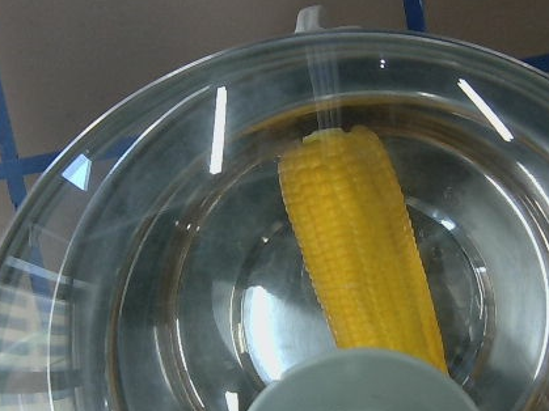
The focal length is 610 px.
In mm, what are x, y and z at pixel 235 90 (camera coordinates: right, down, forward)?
(-13, -39, 210)

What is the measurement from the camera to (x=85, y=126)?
1.173ft

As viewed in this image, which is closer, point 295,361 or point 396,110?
point 396,110

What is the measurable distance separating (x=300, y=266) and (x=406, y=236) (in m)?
0.071

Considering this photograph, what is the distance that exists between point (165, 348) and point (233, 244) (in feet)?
0.191

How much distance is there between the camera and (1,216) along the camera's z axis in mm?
366

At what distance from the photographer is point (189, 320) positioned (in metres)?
0.282

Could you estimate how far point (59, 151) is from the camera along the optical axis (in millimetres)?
360

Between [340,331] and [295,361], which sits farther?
[295,361]

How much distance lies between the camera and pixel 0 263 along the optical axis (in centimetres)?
18.8

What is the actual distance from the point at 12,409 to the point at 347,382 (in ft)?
0.393

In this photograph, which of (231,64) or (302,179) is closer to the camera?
(231,64)

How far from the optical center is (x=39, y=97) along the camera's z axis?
35.9 cm

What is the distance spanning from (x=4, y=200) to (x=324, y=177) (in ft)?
0.688

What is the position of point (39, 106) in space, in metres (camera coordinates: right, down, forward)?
(-0.132, -0.056, 0.359)

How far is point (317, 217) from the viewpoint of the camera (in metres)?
0.256

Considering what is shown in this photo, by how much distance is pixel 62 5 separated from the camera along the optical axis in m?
0.353
